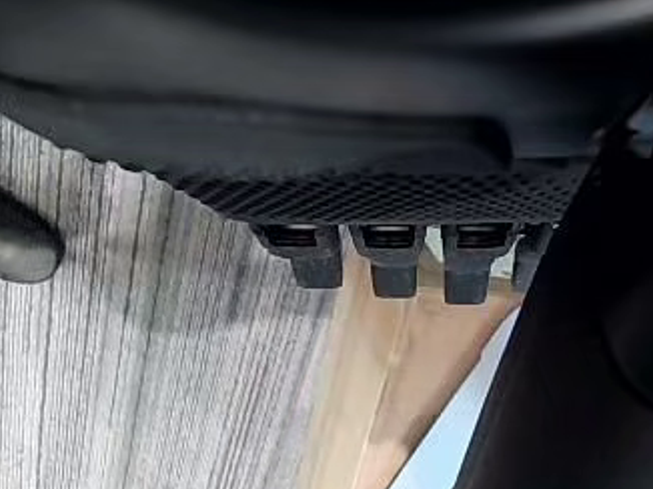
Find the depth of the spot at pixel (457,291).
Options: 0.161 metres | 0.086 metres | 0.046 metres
0.161 metres
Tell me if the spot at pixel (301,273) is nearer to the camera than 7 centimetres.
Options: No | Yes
No
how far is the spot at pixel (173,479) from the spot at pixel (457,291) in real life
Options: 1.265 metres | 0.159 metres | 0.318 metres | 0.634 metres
0.634 metres
